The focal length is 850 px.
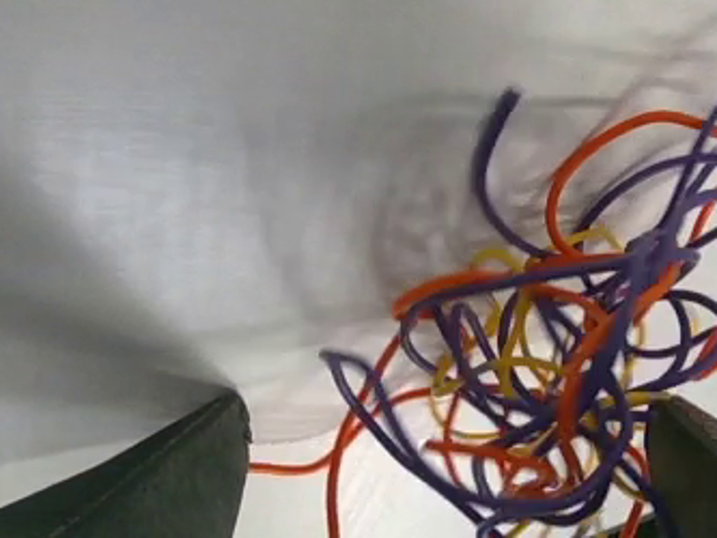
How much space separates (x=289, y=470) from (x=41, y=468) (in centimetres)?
5.0

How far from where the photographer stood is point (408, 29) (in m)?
0.098

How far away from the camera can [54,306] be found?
0.355ft

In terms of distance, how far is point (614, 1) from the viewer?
109mm

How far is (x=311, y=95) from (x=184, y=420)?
5.7 centimetres

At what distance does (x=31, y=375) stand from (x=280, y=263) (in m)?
0.036

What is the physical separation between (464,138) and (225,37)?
0.129ft

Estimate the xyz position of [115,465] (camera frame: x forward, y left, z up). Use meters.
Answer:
(0.110, 0.031, -0.025)

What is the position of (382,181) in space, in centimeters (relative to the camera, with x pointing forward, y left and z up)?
(11.5, -0.3, 1.1)

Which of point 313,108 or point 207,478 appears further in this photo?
point 207,478

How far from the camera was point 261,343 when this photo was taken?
13.1cm

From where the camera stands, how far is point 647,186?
14.8cm

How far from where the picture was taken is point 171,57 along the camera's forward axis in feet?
0.289

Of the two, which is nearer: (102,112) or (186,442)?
(102,112)

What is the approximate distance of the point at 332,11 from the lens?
3.61 inches

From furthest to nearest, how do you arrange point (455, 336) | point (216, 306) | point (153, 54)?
1. point (455, 336)
2. point (216, 306)
3. point (153, 54)

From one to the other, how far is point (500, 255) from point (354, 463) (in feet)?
0.206

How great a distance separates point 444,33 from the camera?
3.95 inches

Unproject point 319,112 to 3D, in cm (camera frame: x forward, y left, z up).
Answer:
(10.1, 0.5, 1.8)

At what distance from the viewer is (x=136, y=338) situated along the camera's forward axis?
0.119 metres

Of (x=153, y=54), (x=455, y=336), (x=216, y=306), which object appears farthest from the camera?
(x=455, y=336)

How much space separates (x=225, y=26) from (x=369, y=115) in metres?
0.023
